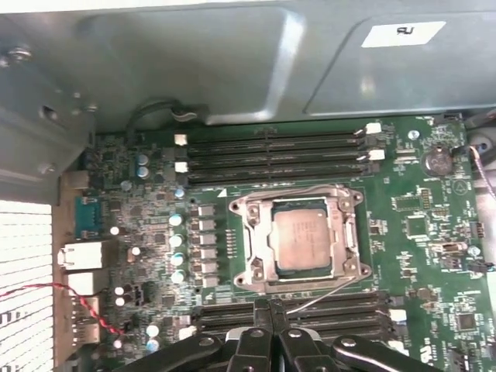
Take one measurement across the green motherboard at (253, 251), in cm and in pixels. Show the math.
Actual span ≈ 27.6 cm
Opposite edges: (119, 257), (479, 242)
Span in pixels = √((479 − 119)² + (257 − 242)²) = 360 px
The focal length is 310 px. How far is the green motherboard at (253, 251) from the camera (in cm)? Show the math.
Distance = focal length × actual span / span in pixels = 310 × 27.6 / 360 = 23.8 cm
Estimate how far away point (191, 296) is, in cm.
22.6
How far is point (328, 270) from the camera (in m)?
0.226
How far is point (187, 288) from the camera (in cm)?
22.7
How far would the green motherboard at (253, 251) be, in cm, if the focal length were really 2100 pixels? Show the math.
Distance = focal length × actual span / span in pixels = 2100 × 27.6 / 360 = 161.0 cm
